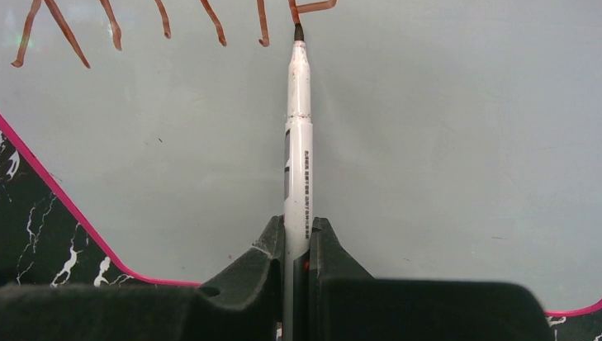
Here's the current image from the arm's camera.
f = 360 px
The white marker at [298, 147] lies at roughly 5 in from the camera.
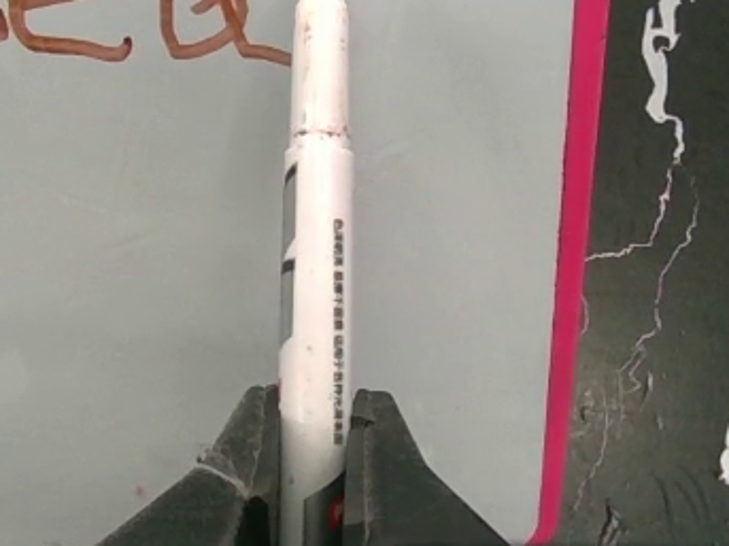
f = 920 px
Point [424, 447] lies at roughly 9 in from the camera.
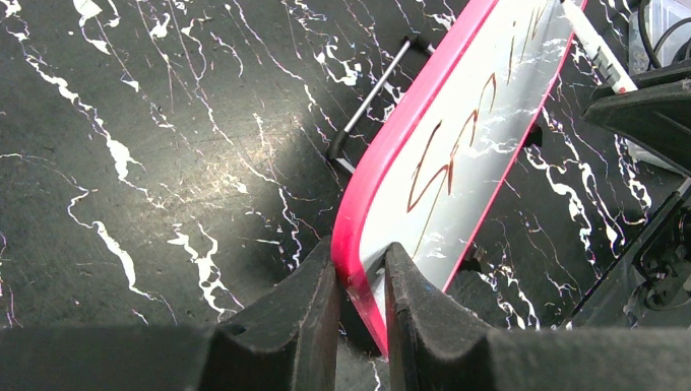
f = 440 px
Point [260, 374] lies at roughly 2 in from the camera.
